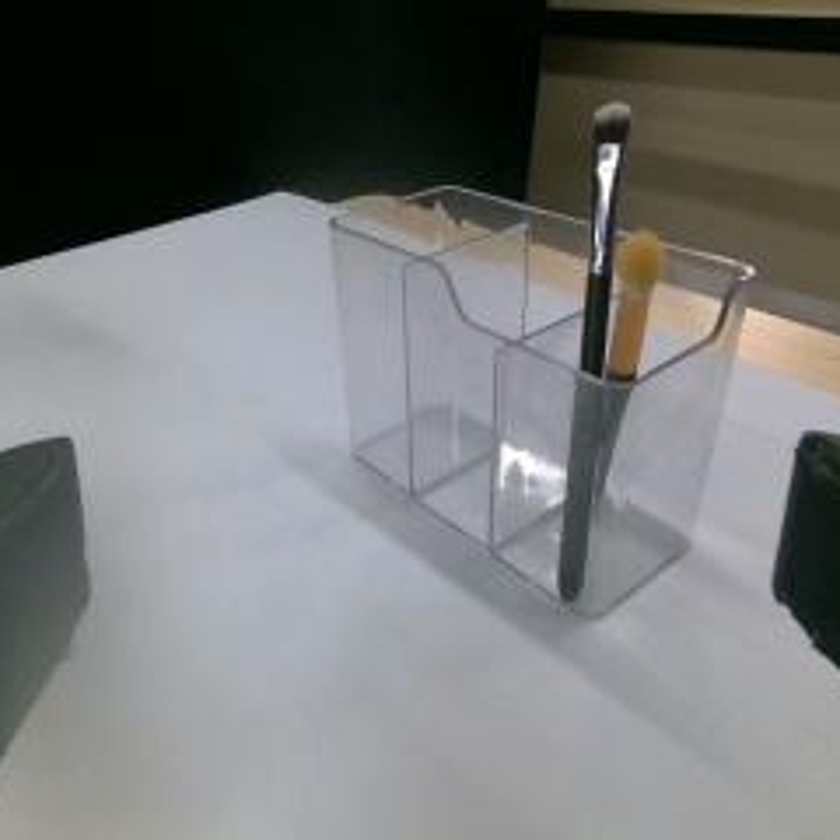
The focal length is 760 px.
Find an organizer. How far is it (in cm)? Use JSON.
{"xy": [551, 456], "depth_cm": 21.6}
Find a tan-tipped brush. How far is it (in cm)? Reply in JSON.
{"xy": [638, 253], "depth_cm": 14.7}
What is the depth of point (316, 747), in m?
0.20
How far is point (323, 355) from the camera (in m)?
0.40
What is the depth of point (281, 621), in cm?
24.3
